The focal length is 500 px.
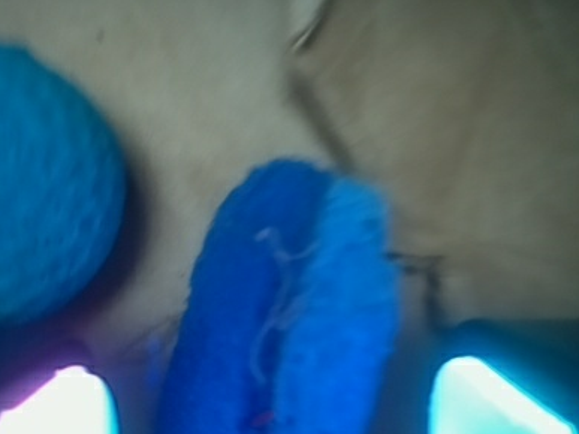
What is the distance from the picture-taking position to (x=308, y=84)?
92 mm

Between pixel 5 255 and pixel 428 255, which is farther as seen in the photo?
pixel 428 255

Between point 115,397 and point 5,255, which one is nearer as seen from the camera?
point 5,255

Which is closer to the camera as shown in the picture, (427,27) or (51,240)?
(51,240)

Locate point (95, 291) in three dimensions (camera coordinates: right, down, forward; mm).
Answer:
(-34, 13, 84)

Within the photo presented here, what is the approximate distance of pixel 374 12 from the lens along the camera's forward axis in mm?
96

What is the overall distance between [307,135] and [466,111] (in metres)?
0.033

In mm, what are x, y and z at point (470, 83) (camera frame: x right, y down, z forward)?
(36, -27, 100)

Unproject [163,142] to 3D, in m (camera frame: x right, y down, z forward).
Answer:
(-0.023, -0.013, 0.089)

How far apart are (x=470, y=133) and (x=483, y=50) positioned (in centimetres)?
1.8

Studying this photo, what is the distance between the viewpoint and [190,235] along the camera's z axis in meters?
0.088

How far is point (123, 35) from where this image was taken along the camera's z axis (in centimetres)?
8.8

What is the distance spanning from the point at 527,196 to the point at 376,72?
39 millimetres

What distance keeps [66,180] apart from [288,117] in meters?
0.045

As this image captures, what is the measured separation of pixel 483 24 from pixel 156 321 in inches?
3.43

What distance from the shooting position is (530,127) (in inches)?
4.01

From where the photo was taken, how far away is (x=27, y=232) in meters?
0.061

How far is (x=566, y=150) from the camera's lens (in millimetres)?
103

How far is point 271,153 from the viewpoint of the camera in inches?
3.64

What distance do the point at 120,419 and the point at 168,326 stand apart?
0.018 meters

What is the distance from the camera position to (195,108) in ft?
0.296
